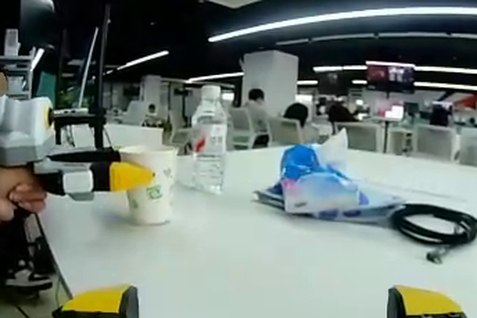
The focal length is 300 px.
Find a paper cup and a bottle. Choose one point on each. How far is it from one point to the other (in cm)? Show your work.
Paper cup: pixel (149, 203), depth ≈ 33.7 cm
Bottle: pixel (210, 117), depth ≈ 50.0 cm
Offset across the image ≈ 13.5 cm
Depth offset = 50.0 - 33.7 = 16.3 cm
Straight-line distance = √(offset across the image² + depth offset²) = √(13.5² + 16.3²) = 21.2 cm
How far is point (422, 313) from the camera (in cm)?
8.1
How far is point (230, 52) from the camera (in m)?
5.078
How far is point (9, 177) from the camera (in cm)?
23.6
